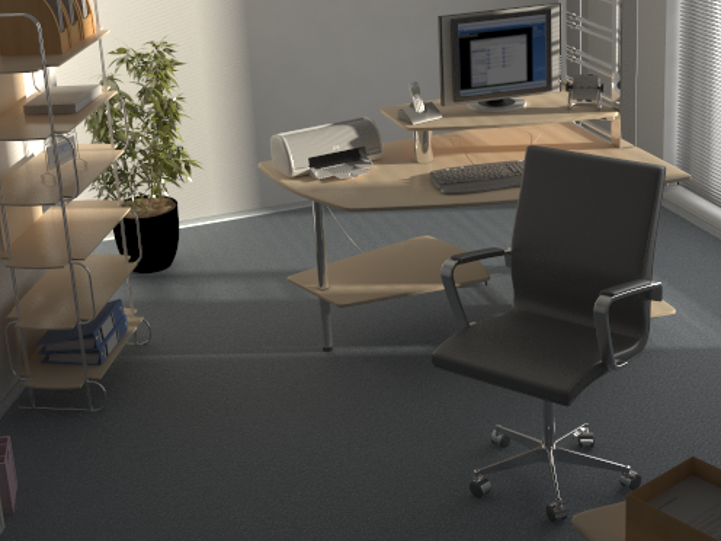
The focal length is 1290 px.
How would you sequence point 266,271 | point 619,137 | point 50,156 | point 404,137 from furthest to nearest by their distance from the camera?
1. point 404,137
2. point 266,271
3. point 619,137
4. point 50,156

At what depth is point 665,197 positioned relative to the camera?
6743 millimetres

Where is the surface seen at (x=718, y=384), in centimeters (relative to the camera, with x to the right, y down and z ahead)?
(134, 42, 498)

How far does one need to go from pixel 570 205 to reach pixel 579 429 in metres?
0.81

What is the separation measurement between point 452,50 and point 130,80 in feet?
6.50

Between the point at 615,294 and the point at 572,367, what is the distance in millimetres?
266

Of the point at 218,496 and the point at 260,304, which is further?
the point at 260,304

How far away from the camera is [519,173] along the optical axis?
16.5 feet

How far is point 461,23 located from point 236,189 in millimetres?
2064

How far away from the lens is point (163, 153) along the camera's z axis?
6.13m

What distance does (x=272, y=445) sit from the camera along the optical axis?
471 cm

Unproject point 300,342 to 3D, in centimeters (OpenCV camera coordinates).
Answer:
(-26, 30, 547)

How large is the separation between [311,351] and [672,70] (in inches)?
97.9

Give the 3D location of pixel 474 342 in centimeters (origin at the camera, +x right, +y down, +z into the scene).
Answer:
(36, 23, 417)

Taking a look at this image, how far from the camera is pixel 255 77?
262 inches

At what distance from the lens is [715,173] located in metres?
6.36

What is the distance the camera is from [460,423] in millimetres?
4798

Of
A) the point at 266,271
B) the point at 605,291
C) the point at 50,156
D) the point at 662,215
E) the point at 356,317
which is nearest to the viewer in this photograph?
the point at 605,291

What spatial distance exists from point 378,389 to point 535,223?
1.07 meters

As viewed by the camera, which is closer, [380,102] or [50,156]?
[50,156]

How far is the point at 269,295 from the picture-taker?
5.93 meters

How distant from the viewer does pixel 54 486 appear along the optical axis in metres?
4.53

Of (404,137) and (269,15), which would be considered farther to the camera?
(404,137)
